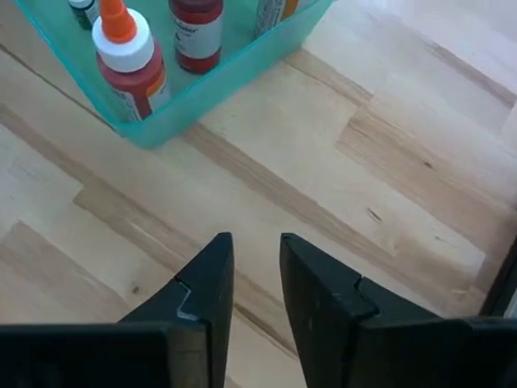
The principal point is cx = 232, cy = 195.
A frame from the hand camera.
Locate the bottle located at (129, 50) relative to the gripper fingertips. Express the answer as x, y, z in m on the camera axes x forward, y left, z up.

(0.054, 0.057, 0.085)

